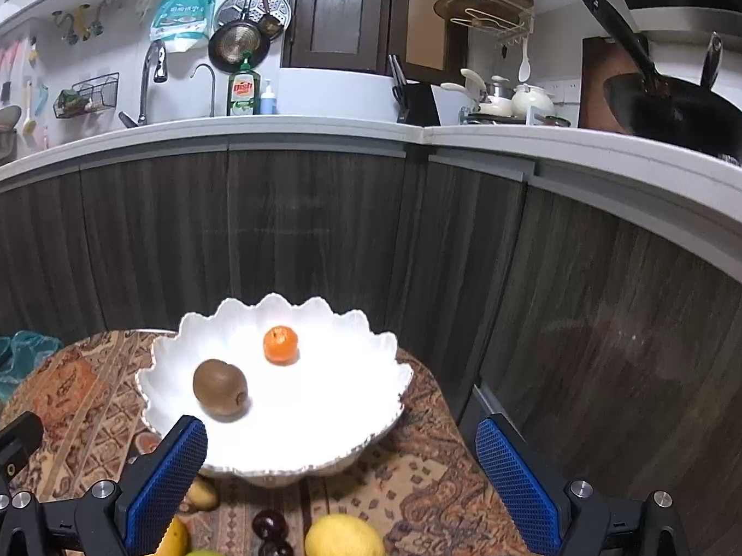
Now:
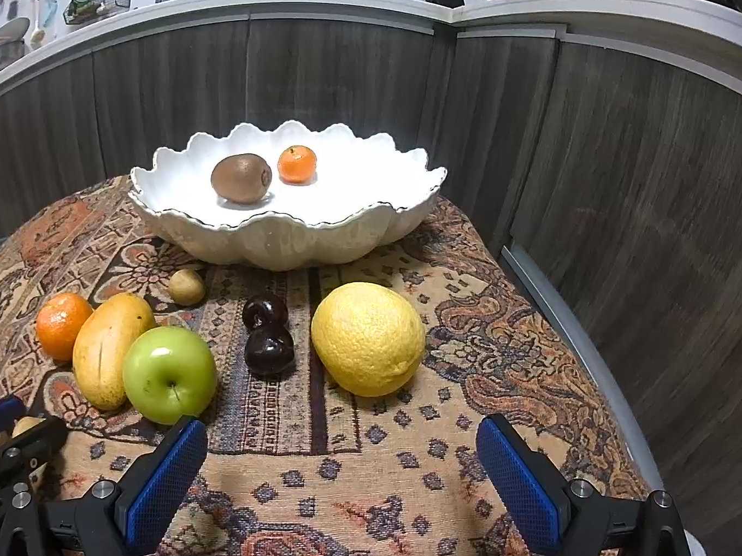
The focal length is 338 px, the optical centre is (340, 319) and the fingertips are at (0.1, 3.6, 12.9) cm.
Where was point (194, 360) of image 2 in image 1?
out of view
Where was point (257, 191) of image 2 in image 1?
[240, 404]
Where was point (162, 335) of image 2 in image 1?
out of view
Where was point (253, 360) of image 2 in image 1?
out of view
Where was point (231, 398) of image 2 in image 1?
out of view
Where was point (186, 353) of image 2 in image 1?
out of view
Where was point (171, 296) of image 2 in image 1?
[191, 502]
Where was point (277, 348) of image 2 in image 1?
out of view
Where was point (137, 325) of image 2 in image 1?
[175, 540]
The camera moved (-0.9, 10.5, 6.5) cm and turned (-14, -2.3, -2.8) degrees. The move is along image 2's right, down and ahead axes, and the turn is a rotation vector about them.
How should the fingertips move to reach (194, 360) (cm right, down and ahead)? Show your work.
Same point in image 1: out of view, so can't triangulate
Depth ≈ 13.9 cm
Right of the camera ≈ -6.5 cm
Down from the camera ≈ 1.8 cm
Offset = (right, down, depth) − fingertips = (-6.5, 1.8, 13.9) − (0.1, 3.6, 12.9) = (-6.6, -1.8, 1.0) cm
Would closing now pinch that exact spot? no
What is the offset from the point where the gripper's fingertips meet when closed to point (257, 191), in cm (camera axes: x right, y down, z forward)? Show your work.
Same point in image 1: (240, 404)
Lens distortion: too large to triangulate
Depth ≈ 30.2 cm
Right of the camera ≈ -8.0 cm
Down from the camera ≈ -12.4 cm
Offset = (right, down, depth) − fingertips = (-8.0, -12.4, 30.2) − (0.1, 3.6, 12.9) = (-8.1, -16.0, 17.3) cm
Would closing now pinch that exact spot? no
